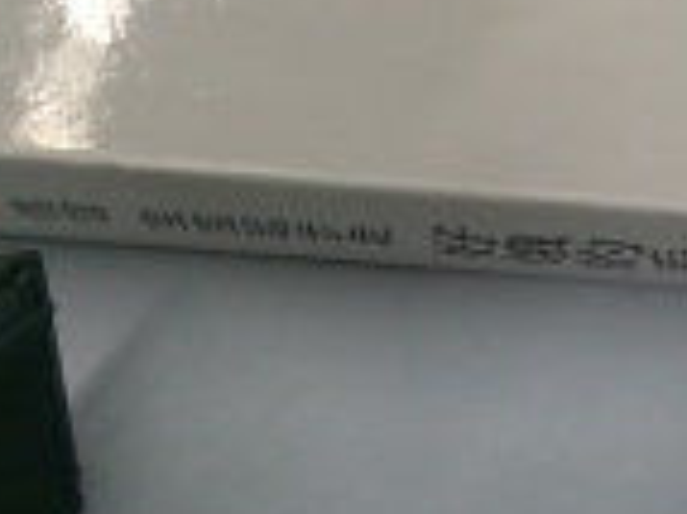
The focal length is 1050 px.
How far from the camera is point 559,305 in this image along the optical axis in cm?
9.7

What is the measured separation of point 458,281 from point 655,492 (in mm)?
27

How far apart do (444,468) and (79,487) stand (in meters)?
0.03

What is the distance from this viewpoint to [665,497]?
87mm

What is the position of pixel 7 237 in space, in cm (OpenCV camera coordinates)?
(-3.0, -0.2, 10.1)

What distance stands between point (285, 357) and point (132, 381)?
1.4 centimetres

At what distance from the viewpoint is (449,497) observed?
0.09m

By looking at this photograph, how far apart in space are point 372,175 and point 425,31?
0.54 inches

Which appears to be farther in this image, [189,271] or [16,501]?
[189,271]

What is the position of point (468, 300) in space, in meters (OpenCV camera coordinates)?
(0.012, 0.004, 0.098)

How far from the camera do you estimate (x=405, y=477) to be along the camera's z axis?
3.62 inches

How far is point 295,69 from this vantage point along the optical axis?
0.09 m

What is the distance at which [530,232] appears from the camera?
8.9cm

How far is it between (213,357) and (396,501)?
0.02 m

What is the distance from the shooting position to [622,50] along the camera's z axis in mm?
87

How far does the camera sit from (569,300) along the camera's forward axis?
9.7cm

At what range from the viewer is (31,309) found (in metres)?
0.08

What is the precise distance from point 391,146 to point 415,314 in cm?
1.8

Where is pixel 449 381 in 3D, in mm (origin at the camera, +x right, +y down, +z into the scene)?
(10, 11, 95)
